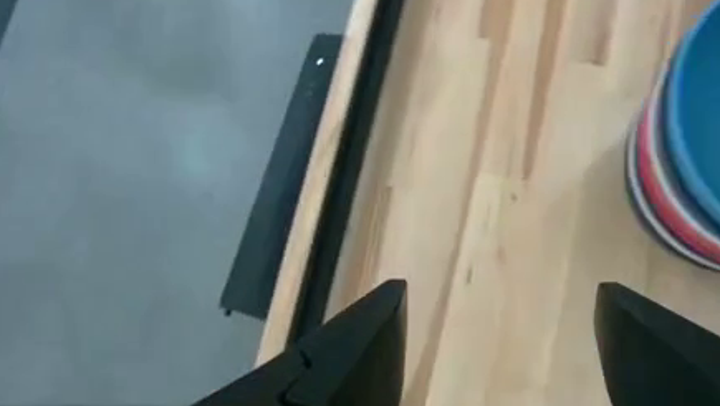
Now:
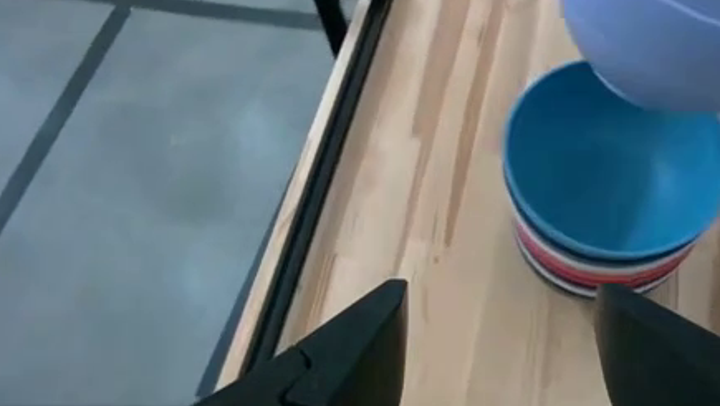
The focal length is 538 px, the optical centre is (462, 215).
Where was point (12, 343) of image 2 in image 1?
[15, 223]
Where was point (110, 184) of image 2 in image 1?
[92, 50]
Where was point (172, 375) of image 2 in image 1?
[186, 259]
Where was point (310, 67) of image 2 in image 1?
out of view
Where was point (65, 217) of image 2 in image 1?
[48, 87]
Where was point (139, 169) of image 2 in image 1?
[124, 33]
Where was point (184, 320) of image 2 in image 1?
[192, 203]
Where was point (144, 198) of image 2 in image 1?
[134, 67]
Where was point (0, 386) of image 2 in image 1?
[11, 266]
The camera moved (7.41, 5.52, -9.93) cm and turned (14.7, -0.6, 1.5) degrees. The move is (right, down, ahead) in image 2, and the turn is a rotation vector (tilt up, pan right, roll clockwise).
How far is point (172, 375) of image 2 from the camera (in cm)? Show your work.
Match in image 1: (186, 259)
Lens distortion: small
Without the rotation = (186, 259) rotated by (-14.7, 0.6, -1.5) degrees = (180, 411)
Parallax in y = 411 - 375 = 36 px
Pixels from centre = 411 - 215 = 196 px
Depth = (focal length * move down - pixels from centre * move ahead) / parallax = (538 * 5.52 - 196 * (-9.93)) / 36 = (2969.76 - (-1946.28)) / 36 = 4916.04 / 36 = 136.6 cm
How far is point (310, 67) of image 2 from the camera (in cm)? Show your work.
Match in image 1: out of view, so can't triangulate
Depth by eye ≈ 181.0 cm
